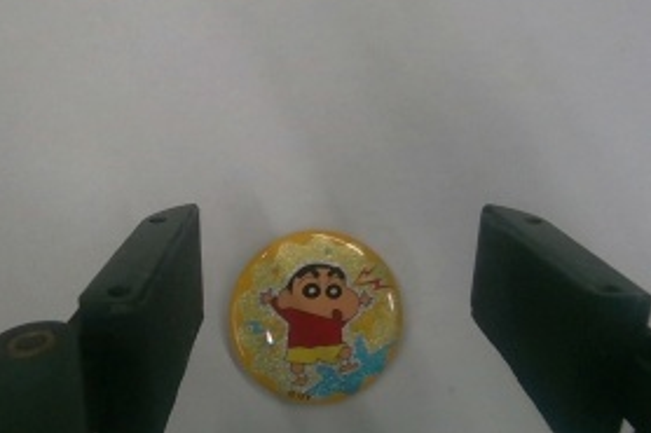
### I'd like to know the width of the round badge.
About 43mm.

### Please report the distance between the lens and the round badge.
Around 127mm.

